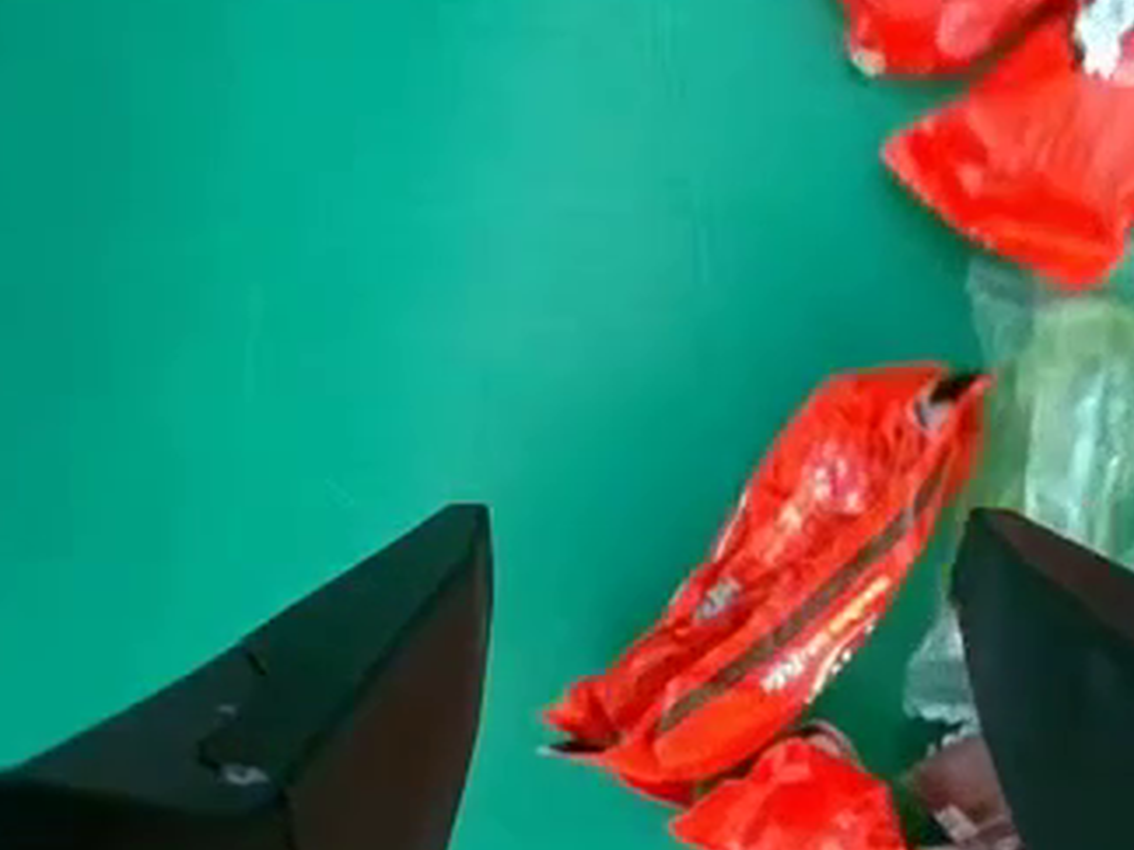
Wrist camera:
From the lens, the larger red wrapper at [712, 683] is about 17.2cm away.
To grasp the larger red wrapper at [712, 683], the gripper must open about 2.8cm.
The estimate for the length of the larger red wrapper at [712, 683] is 8.0cm.
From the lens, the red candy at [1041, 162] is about 17.1cm away.
